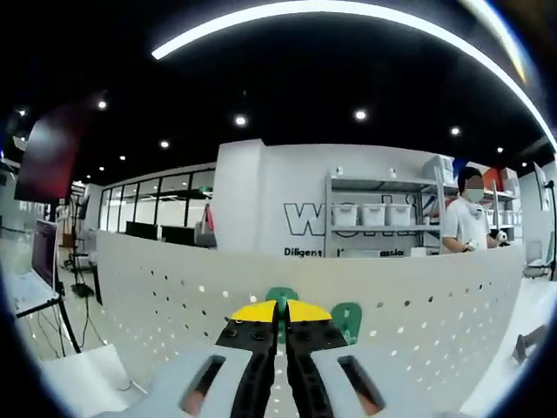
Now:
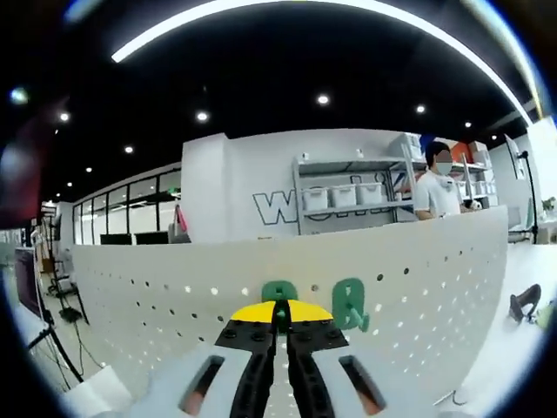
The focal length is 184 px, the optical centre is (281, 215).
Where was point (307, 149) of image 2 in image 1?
[342, 163]
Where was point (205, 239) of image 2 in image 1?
[231, 242]
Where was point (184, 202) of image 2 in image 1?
[214, 202]
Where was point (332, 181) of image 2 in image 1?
[364, 198]
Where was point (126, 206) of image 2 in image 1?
[156, 198]
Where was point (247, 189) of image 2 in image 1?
[279, 197]
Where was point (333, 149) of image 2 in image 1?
[368, 166]
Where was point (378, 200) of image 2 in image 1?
[406, 223]
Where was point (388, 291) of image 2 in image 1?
[386, 319]
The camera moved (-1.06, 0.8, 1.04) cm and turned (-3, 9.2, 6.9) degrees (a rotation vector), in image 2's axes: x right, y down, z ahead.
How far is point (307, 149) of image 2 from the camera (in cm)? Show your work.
In image 1: (342, 163)
Lens distortion: small
Corrected for the turn = (342, 163) rotated by (3, -9.2, -6.9) degrees = (304, 149)
Parallax in x = 304 − 307 = -3 px, too small to triangulate
Depth ≈ 261.4 cm
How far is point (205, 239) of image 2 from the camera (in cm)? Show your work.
In image 1: (231, 242)
Lens distortion: small
Corrected for the turn = (231, 242) rotated by (3, -9.2, -6.9) degrees = (201, 241)
Parallax in x = 201 − 205 = -4 px, too small to triangulate
Depth ≈ 230.7 cm
